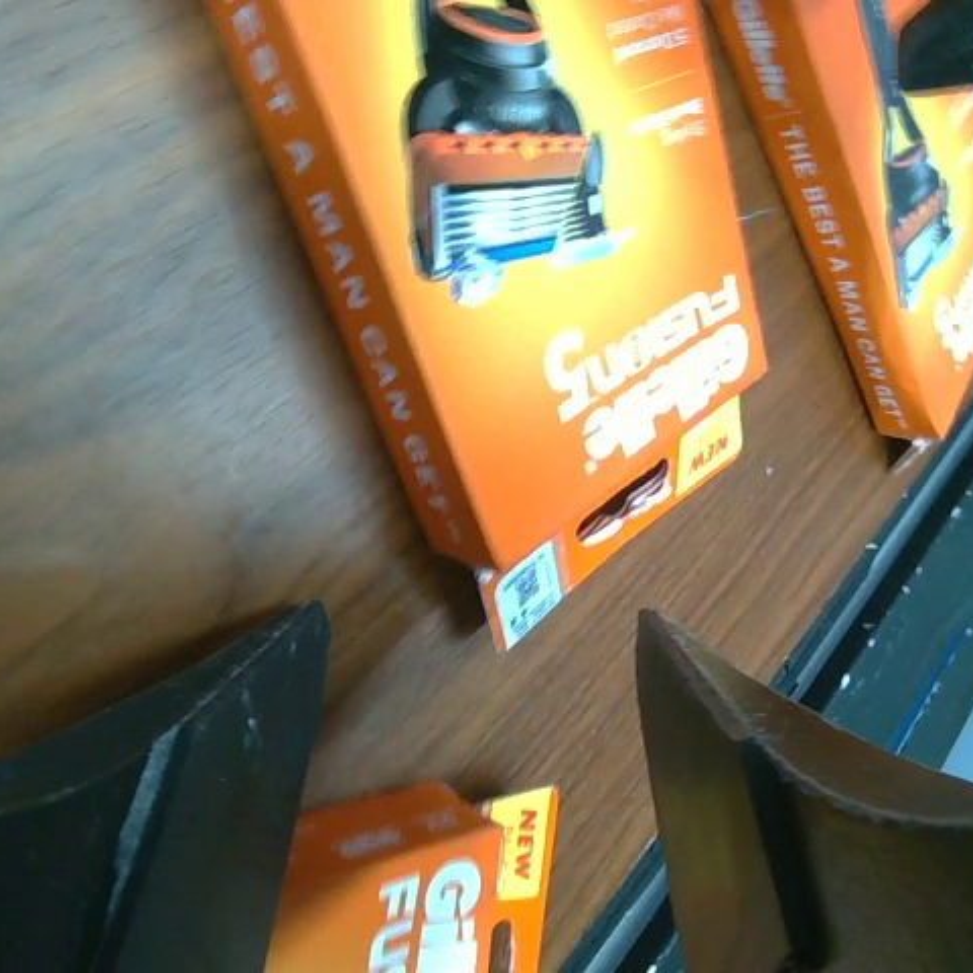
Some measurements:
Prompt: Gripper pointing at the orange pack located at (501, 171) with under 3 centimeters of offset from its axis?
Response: no

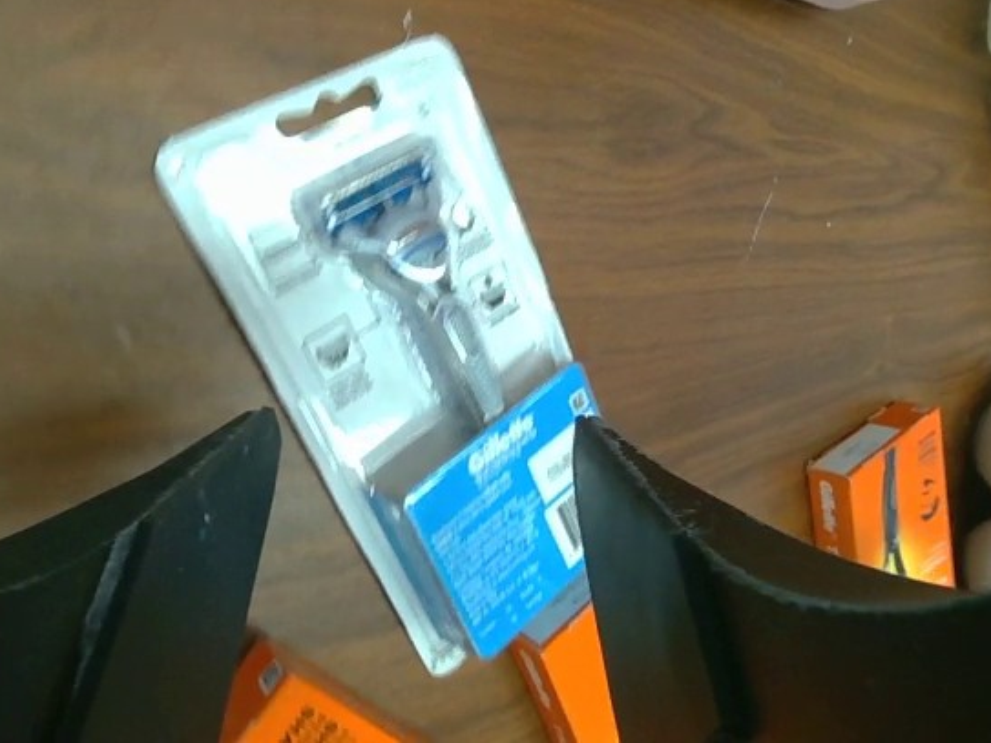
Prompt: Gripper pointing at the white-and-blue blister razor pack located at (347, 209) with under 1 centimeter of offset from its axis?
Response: no

